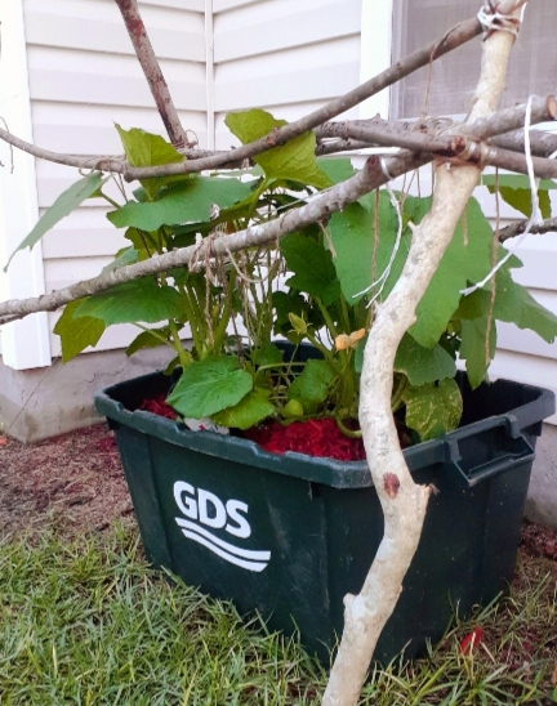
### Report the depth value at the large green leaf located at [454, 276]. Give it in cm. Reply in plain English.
Relative to the camera, the large green leaf located at [454, 276] sits at a depth of 137.1cm.

